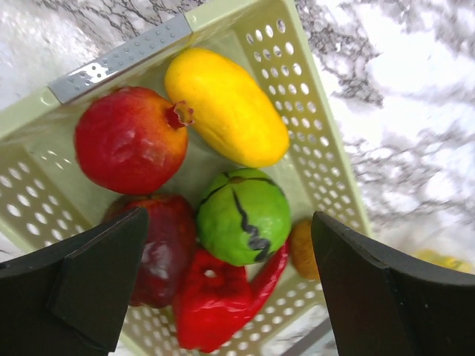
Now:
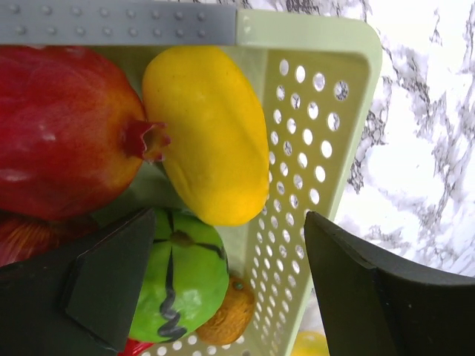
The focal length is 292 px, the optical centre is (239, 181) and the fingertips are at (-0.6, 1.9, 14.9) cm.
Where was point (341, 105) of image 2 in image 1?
[285, 34]
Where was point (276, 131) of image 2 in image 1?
[271, 84]
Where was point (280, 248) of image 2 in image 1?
[321, 167]
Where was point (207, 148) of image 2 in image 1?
[217, 105]
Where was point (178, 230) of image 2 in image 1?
[233, 176]
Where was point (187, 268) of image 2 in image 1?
[247, 193]
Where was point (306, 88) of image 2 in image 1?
[266, 41]
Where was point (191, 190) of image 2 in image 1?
[225, 141]
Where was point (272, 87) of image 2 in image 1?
[251, 56]
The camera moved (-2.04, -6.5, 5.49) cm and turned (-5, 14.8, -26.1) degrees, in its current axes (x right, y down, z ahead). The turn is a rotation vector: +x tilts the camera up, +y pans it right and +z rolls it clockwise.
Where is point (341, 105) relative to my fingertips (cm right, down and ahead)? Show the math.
Match in image 1: (285, 34)
Lens distortion: small
With the camera's turn undone = (285, 34) rotated by (5, -14.8, 26.1) degrees = (278, 27)
Shift in y = 27 − 105 = -78 px
Pixels from centre = 27 − 181 = -154 px
Depth = (focal length × move down − pixels from centre × move ahead) / shift = (292 × (-6.5) − (-154) × 5.49) / (-78) = (-1898 − (-845.46)) / (-78) = -1052.54 / (-78) = 13.5 cm
Right of the camera = (x − centre x) × depth / focal length = (341 − 239) × 13.5 / 292 = 4.7 cm
Down from the camera = (y − centre y) × depth / focal length = (105 − 181) × 13.5 / 292 = -3.5 cm
From the fingertips = (right, down, depth) − fingertips = (4.7, -3.5, 13.5) − (-0.6, 1.9, 14.9) = (5.3, -5.4, -1.4) cm
Between the fingers? no
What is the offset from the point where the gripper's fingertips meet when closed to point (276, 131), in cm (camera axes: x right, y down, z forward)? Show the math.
Match in image 1: (271, 84)
Lens distortion: small
With the camera's turn undone = (271, 84) rotated by (5, -14.8, 26.1) degrees = (244, 65)
Shift in y = 65 − 131 = -66 px
Pixels from centre = 65 − 181 = -116 px
Depth = (focal length × move down − pixels from centre × move ahead) / shift = (292 × (-6.5) − (-116) × 5.49) / (-66) = (-1898 − (-636.84)) / (-66) = -1261.16 / (-66) = 19.1 cm
Right of the camera = (x − centre x) × depth / focal length = (276 − 239) × 19.1 / 292 = 2.4 cm
Down from the camera = (y − centre y) × depth / focal length = (131 − 181) × 19.1 / 292 = -3.3 cm
From the fingertips = (right, down, depth) − fingertips = (2.4, -3.3, 19.1) − (-0.6, 1.9, 14.9) = (3.0, -5.2, 4.2) cm
Between the fingers? no
